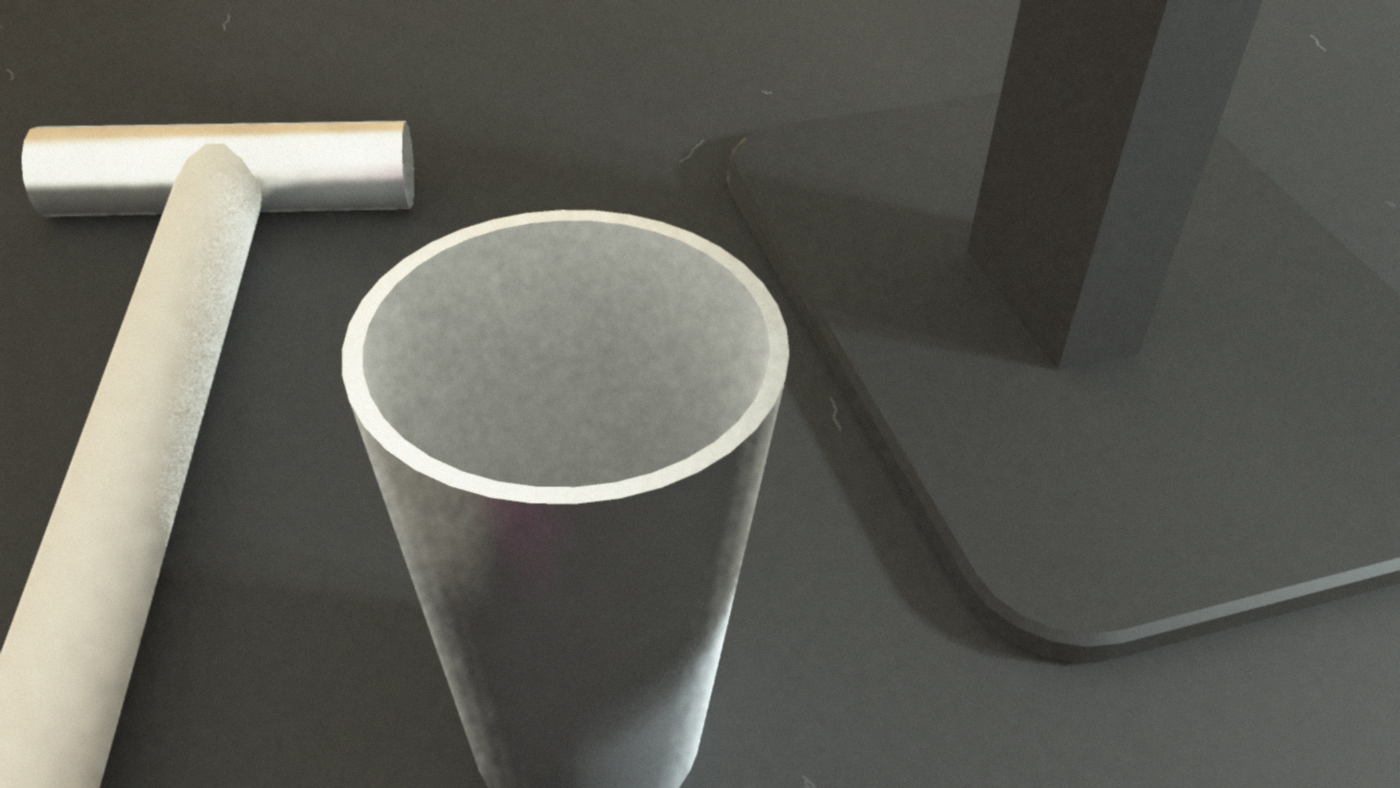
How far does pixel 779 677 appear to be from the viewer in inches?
11.36

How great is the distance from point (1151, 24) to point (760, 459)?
0.499 feet

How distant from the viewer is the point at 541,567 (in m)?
0.190

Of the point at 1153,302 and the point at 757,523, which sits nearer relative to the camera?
the point at 757,523

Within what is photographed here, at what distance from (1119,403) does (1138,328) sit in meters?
0.022

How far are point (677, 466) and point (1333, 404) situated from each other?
0.234m

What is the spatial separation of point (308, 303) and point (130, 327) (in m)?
0.057

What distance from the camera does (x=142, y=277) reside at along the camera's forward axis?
348mm

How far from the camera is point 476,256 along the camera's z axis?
0.224 meters

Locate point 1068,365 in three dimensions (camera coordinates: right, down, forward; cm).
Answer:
(9.9, -0.8, 35.1)

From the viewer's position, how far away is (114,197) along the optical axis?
390mm

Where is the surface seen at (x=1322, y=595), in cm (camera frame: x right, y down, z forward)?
(14.4, 4.7, 30.3)

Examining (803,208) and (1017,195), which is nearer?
(1017,195)

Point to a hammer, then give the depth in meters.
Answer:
(151, 394), 0.312 meters

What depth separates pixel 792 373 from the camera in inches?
14.23

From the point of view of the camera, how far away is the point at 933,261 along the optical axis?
384 mm

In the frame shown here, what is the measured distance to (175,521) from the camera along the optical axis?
315 millimetres

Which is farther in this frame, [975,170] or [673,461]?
[975,170]
